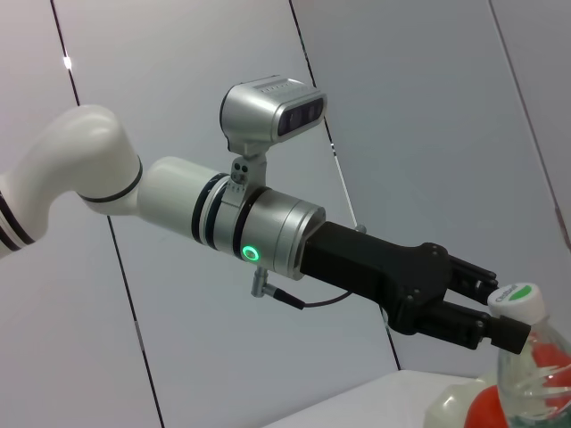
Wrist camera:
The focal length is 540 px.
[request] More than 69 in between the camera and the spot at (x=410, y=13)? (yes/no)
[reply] no
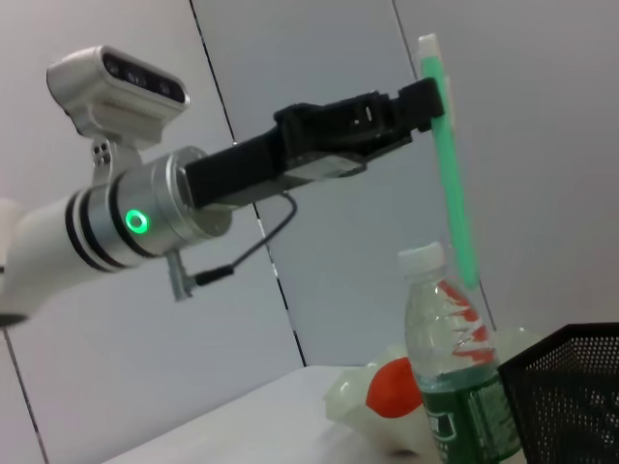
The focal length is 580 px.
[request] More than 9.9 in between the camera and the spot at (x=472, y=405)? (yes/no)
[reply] yes
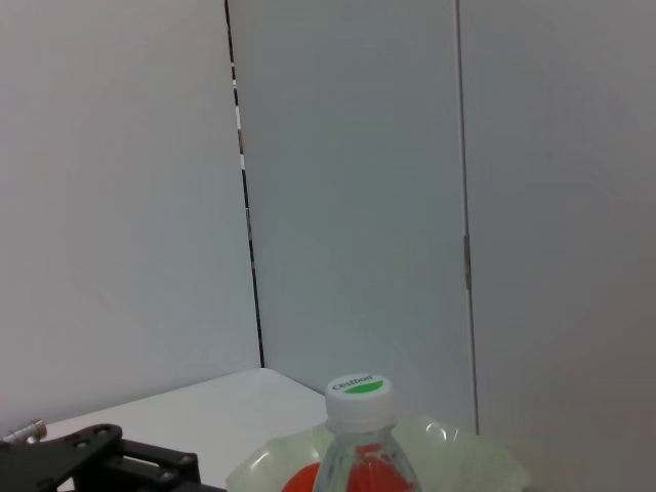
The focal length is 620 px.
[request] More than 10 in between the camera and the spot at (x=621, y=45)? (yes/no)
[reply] yes
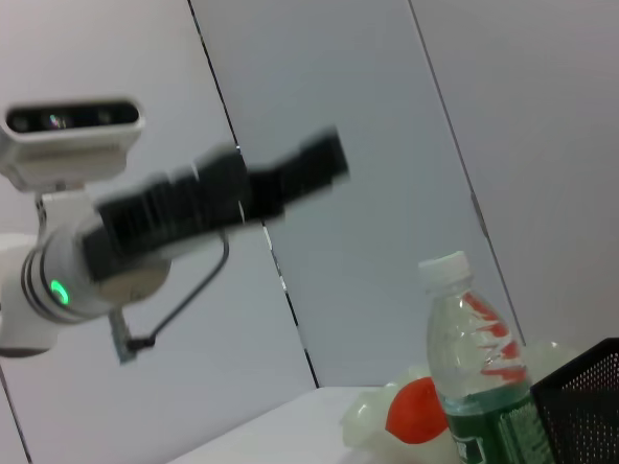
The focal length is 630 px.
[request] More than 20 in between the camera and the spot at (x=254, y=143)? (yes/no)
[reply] yes
